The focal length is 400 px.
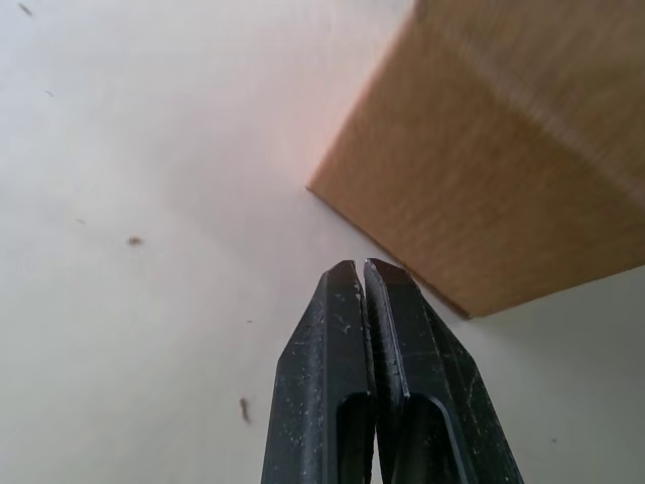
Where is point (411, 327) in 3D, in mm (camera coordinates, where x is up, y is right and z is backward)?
(-15, 15, -67)

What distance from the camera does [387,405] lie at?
0.202 feet

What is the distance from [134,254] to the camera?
0.105 meters

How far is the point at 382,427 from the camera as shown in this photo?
64mm

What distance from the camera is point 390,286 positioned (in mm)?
76

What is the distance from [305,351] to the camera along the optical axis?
0.068m

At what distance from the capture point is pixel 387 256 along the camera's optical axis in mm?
87

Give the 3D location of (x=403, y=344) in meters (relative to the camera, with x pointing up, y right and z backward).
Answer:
(-0.017, 0.013, -0.064)

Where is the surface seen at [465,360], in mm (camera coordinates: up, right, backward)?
(-20, 24, -65)

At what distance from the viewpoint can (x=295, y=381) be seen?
6.2cm

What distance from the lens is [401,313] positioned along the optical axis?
0.070 metres

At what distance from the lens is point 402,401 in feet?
0.189
